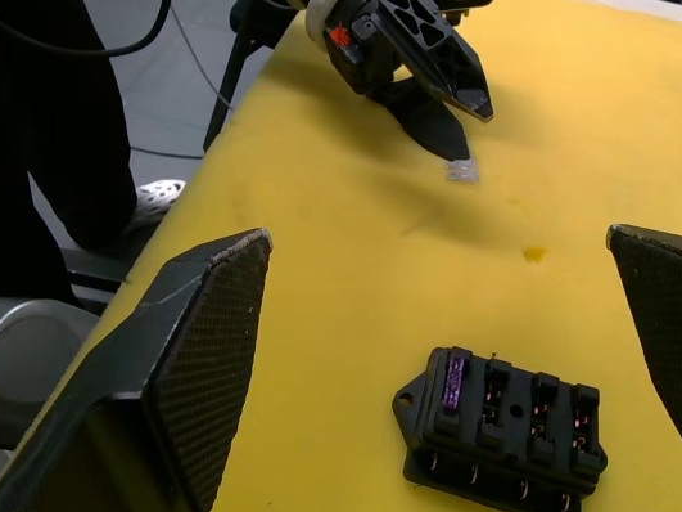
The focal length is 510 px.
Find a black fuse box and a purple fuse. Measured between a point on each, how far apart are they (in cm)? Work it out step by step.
Black fuse box: pixel (501, 436), depth ~ 16.0 cm
Purple fuse: pixel (455, 363), depth ~ 17.4 cm
Difference in the image plane ~ 2.3 cm
Depth difference = 17.4 - 16.0 = 1.4 cm
Total distance = sqrt(difference in the image plane**2 + depth difference**2) = sqrt(2.3**2 + 1.4**2) = 2.7 cm
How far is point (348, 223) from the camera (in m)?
0.252
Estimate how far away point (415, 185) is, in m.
0.276
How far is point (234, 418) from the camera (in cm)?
8.1
